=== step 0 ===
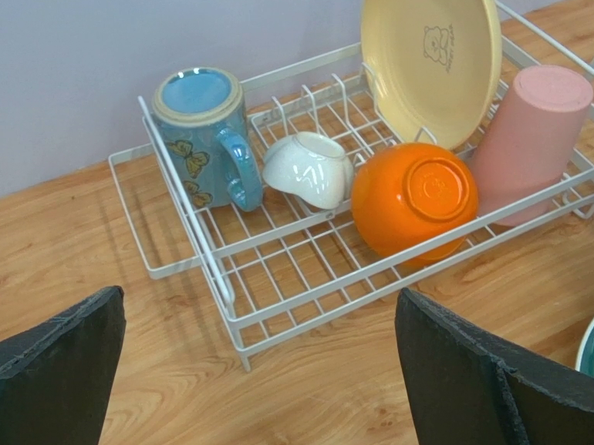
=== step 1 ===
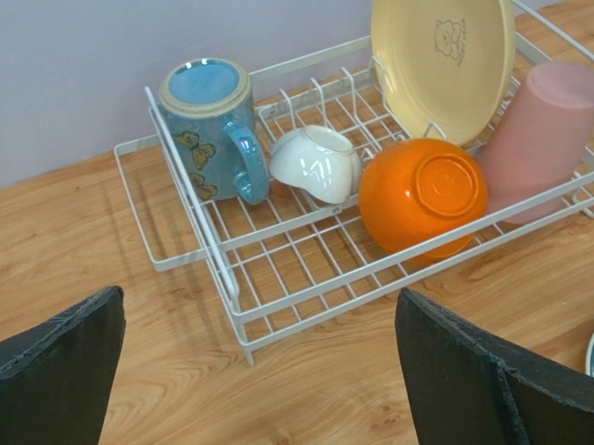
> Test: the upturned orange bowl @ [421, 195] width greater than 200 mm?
no
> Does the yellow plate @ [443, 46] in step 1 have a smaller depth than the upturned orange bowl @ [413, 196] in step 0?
no
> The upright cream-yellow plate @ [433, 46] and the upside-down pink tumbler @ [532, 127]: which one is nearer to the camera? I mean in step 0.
the upside-down pink tumbler
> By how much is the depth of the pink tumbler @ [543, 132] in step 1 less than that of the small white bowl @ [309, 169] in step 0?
64 mm
